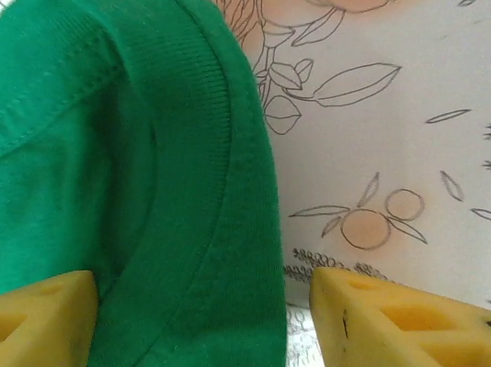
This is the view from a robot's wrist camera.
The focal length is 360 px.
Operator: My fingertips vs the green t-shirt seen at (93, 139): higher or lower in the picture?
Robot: lower
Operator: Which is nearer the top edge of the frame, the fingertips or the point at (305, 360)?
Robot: the fingertips
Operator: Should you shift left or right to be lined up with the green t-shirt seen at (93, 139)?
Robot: left
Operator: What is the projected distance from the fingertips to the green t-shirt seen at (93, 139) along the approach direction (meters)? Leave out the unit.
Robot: 0.021
